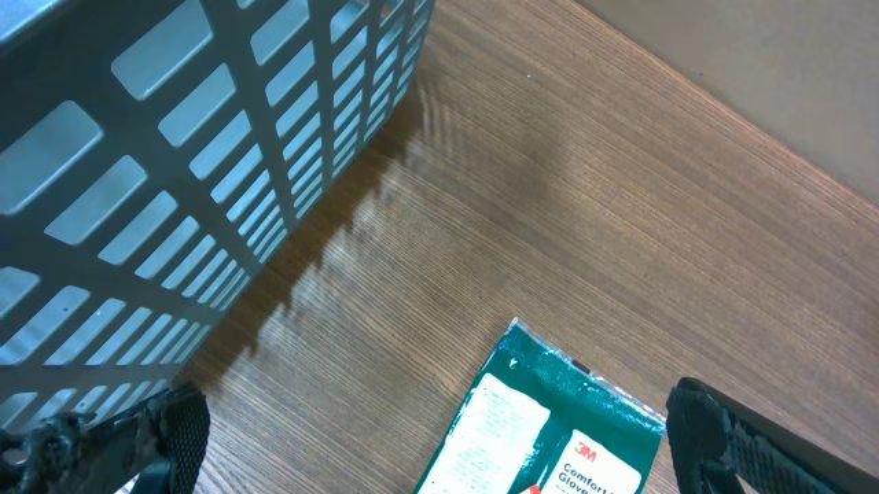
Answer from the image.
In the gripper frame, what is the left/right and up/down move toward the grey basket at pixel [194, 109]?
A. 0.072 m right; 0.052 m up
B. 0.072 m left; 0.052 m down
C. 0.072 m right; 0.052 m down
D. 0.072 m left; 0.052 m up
D. 0.072 m left; 0.052 m up
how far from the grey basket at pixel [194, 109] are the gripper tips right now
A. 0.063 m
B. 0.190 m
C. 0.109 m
C. 0.109 m
